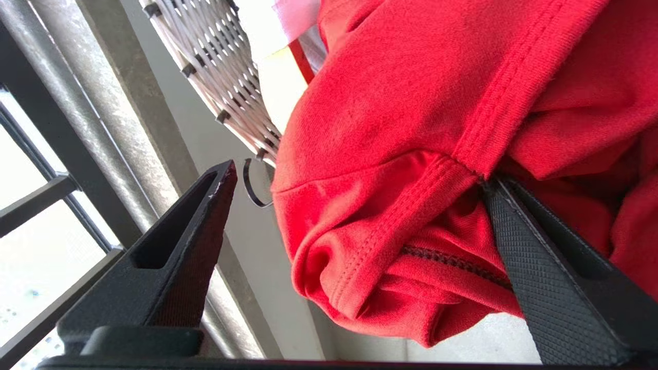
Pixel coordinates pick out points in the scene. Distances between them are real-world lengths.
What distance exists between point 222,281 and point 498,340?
697 mm

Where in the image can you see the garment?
(390, 153)

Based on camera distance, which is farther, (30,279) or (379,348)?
(379,348)

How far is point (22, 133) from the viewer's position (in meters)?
0.37

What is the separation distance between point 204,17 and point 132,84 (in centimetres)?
18.1

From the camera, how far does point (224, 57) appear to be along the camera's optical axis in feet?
0.83

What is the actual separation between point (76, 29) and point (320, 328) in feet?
2.97

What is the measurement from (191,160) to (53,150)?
14.6 cm

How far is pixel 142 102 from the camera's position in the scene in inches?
14.86

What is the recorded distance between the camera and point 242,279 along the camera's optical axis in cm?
58.7

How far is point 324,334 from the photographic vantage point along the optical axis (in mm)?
1031

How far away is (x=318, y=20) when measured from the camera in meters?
0.19

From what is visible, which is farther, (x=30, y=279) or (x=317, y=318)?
(x=317, y=318)

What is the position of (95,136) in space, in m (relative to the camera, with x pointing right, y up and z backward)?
(-0.286, 0.065, -0.410)

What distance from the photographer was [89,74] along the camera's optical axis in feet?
1.19

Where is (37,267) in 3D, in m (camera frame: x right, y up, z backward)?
(-0.361, -0.097, -0.414)

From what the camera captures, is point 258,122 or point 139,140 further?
point 139,140

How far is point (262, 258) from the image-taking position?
65.1 cm
